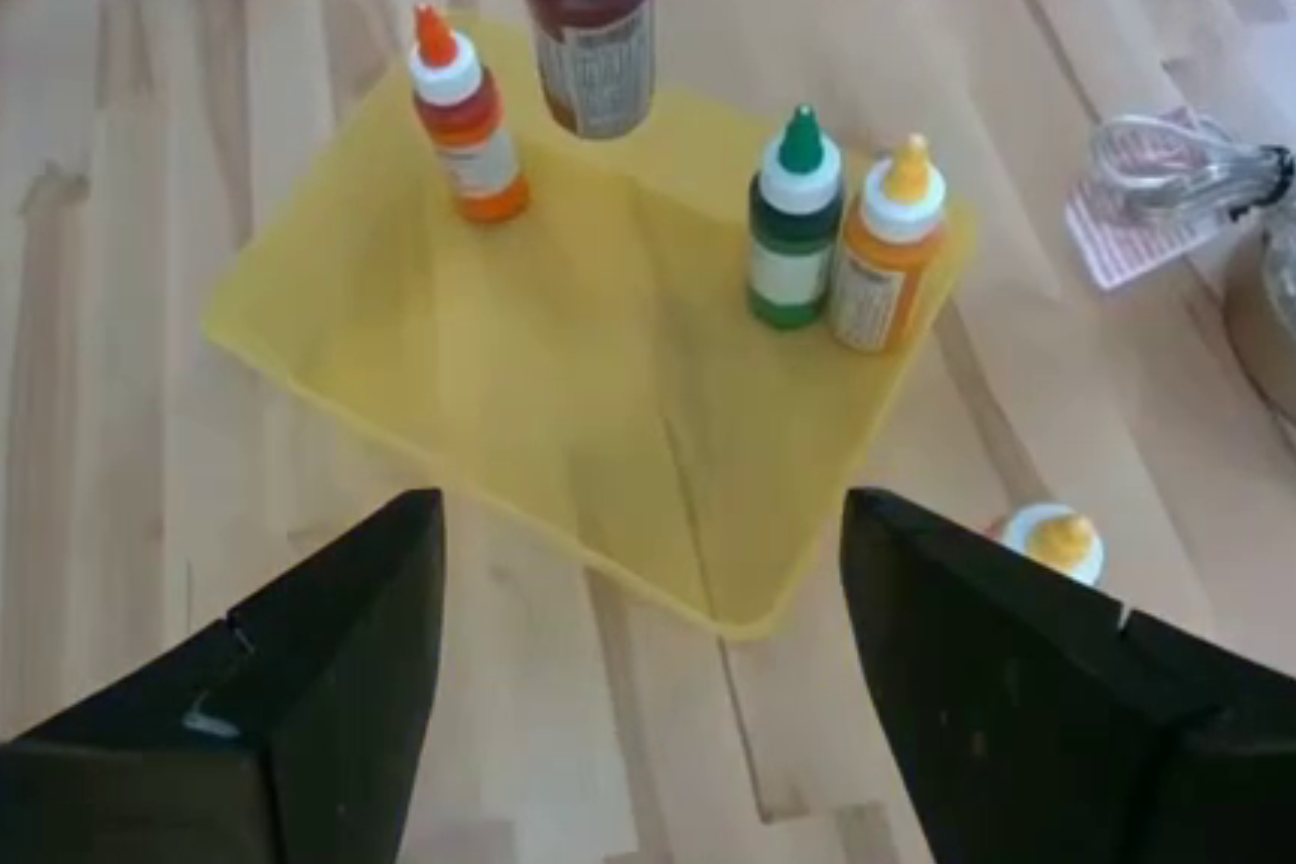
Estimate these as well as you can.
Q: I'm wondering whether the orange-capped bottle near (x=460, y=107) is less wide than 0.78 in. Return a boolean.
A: False
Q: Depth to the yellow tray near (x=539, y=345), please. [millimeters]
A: It's roughly 437 mm from the lens.
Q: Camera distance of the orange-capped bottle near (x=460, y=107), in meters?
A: 0.396 m.
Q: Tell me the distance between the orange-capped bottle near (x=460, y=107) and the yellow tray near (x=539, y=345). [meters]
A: approx 0.108 m
